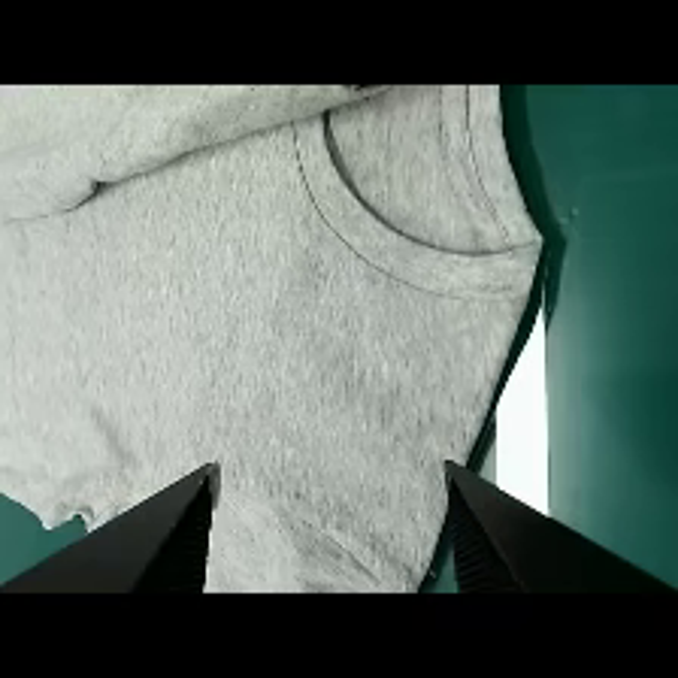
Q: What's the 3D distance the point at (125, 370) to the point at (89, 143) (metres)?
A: Approximately 0.118 metres.
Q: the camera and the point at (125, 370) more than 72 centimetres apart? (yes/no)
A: No.
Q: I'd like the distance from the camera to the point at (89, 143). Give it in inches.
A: Approximately 13.9 inches.
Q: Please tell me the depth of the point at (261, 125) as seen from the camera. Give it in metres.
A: Approximately 0.296 metres.
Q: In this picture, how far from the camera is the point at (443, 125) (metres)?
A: Approximately 0.259 metres.
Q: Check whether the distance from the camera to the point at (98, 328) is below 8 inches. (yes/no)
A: No.
